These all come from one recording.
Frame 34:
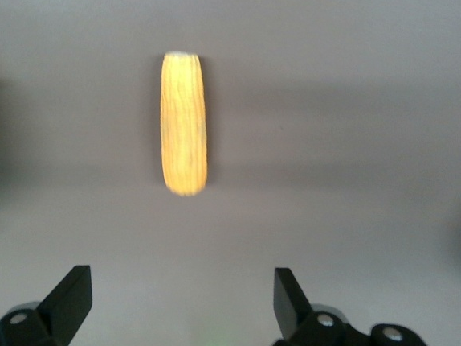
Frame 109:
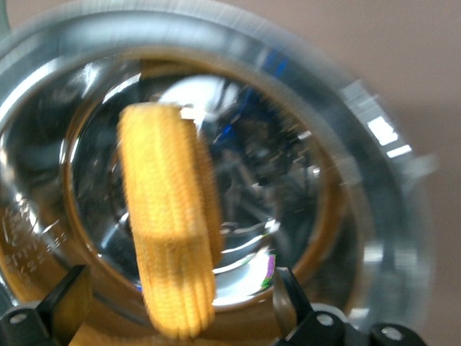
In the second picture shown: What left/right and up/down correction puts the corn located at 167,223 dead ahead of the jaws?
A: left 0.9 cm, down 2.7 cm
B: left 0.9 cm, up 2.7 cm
B
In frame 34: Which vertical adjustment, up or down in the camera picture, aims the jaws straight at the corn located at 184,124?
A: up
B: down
A
